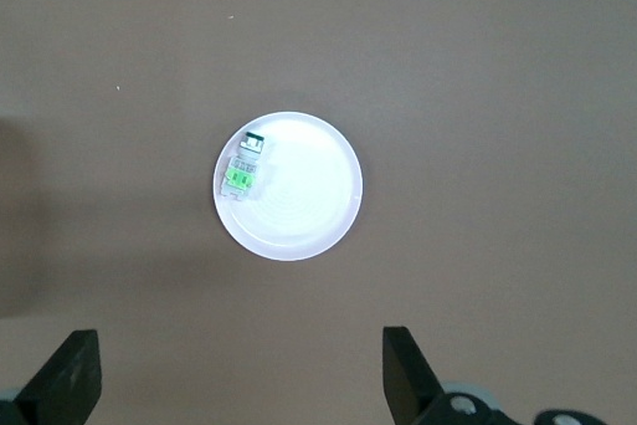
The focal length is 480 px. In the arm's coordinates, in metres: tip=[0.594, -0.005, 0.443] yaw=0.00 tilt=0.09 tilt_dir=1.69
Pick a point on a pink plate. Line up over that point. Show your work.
Pink plate: at (308, 204)
Spot straight below the gripper: (265, 198)
Error right in the picture ≈ 0.054 m
Error up in the picture ≈ -0.008 m
Picture right, in the arm's axes = (cos(yaw), sin(yaw)) = (cos(0.00), sin(0.00)) = (1.000, 0.000)
Picture up, in the arm's axes = (-sin(yaw), cos(yaw)) = (0.000, 1.000)
Move = error right × picture right + error up × picture up = 0.054 × (1.000, 0.000) + (-0.008) × (0.000, 1.000) = (0.054, -0.008) m
Target = tip + move = (0.594, -0.005) + (0.054, -0.008) = (0.648, -0.013) m
Length of the move = √(0.054² + (-0.008)²) = 0.055 m
Lined up before moving (within 0.02 m)? 0.055 ≥ 0.02, so no
